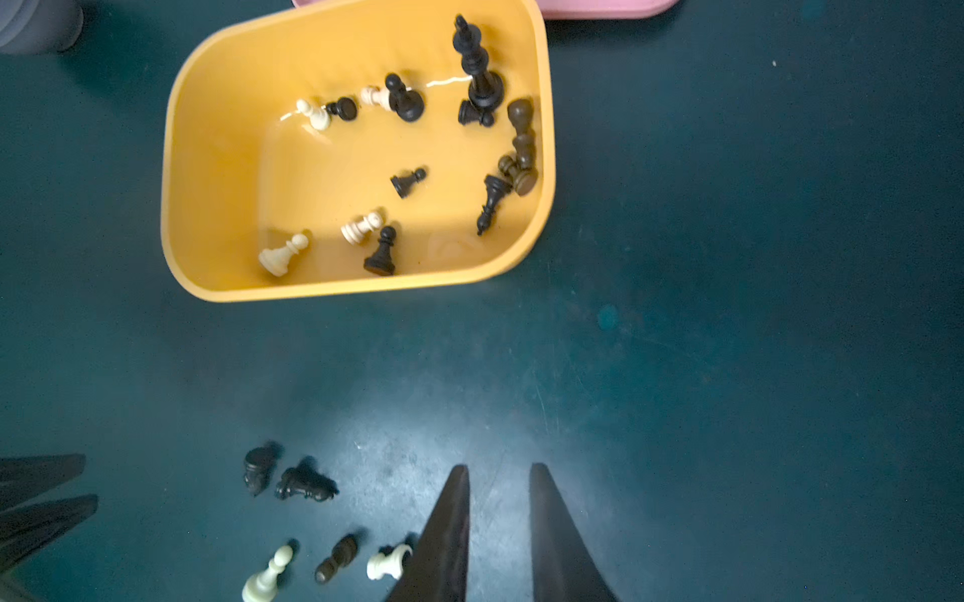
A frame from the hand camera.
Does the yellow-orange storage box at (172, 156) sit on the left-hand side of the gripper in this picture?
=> Yes
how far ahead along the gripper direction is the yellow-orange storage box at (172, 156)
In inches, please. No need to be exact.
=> 7
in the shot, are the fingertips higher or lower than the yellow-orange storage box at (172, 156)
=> Lower
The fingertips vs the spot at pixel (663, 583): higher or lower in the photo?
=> Higher
